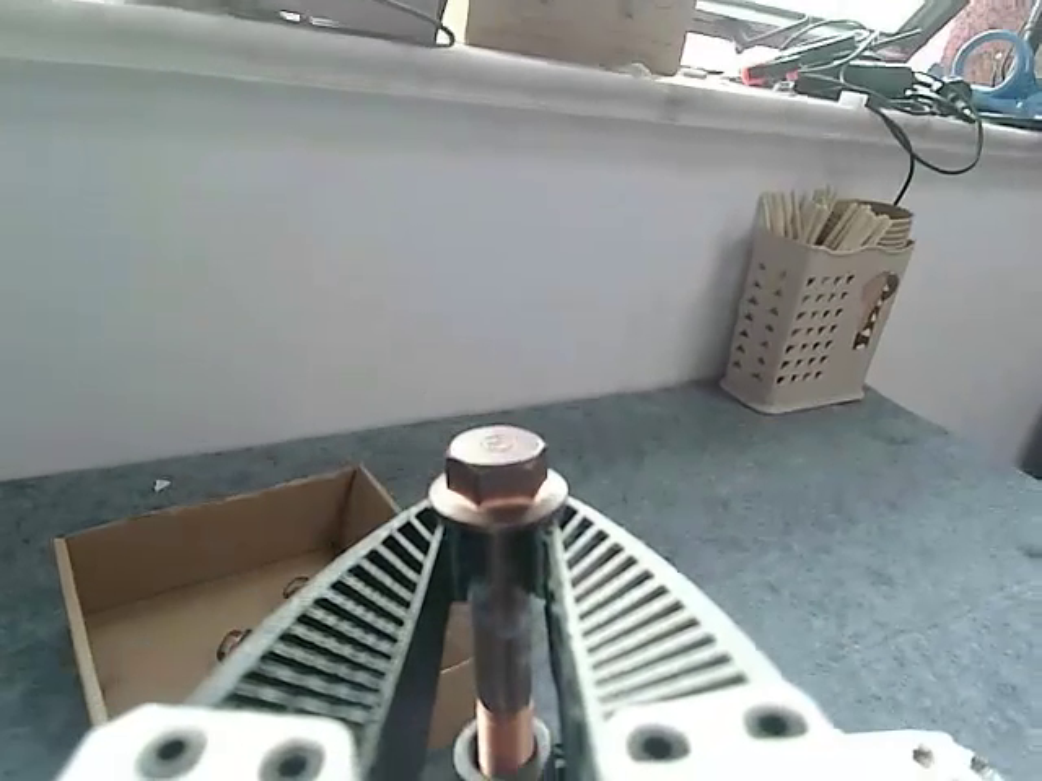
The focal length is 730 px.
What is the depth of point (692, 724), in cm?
7.4
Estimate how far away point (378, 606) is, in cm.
10.0
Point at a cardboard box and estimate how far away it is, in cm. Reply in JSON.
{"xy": [157, 584], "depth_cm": 36.1}
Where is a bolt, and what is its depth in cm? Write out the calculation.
Pixel: (494, 462)
Edge pixels: (445, 466), (546, 466)
Size in the image = 546 - 445 = 101 px
Physical size ≈ 1.6 cm
Depth = focal length × physical size / size in the image = 730 × 1.6 / 101 = 11.6 cm
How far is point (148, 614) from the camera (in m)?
0.36
